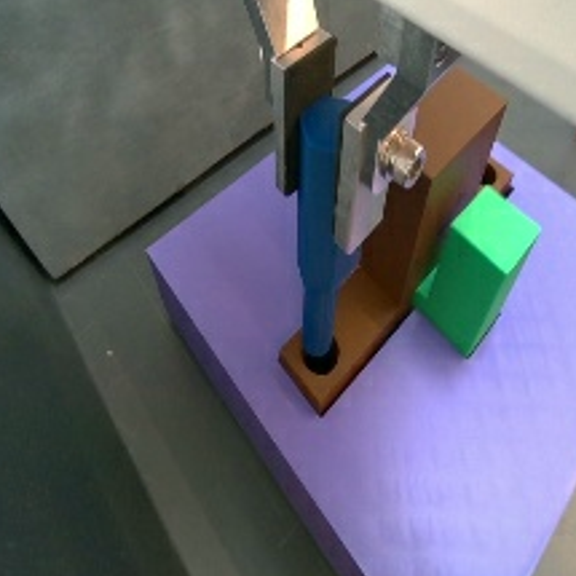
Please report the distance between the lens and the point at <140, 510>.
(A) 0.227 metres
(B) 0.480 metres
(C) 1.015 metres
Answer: A
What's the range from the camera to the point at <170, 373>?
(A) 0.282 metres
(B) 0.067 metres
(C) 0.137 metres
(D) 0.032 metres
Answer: A
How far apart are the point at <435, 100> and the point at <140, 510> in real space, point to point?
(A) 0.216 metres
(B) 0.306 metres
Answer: A
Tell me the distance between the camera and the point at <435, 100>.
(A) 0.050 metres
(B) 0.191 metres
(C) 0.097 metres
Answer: B
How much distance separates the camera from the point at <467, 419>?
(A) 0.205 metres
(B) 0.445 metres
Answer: A
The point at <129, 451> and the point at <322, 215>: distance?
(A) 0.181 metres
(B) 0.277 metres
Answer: A
